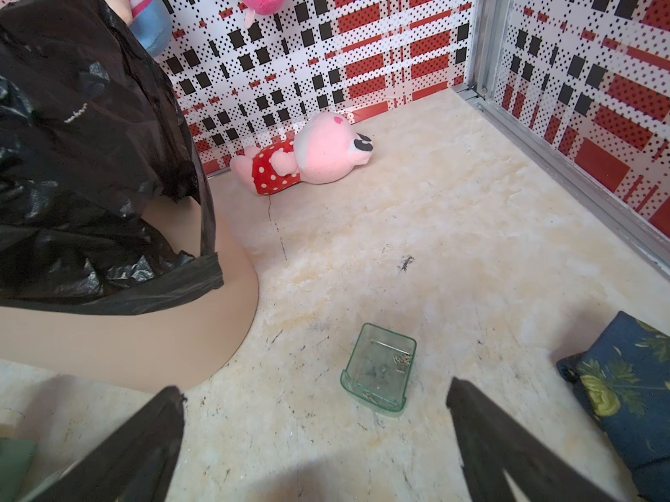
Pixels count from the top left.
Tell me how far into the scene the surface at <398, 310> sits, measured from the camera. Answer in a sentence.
It's about 31.4 cm away.
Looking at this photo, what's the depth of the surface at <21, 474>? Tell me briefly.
Estimated at 28.5 cm.
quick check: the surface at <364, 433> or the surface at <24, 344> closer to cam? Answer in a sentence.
The closer one is the surface at <24, 344>.
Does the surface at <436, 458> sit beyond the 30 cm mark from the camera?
no
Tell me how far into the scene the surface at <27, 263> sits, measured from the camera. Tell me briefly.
Close to 13.5 cm.
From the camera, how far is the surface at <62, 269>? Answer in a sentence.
Its depth is about 14.8 cm.
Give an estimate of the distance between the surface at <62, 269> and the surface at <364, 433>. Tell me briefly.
Approximately 25.3 cm.
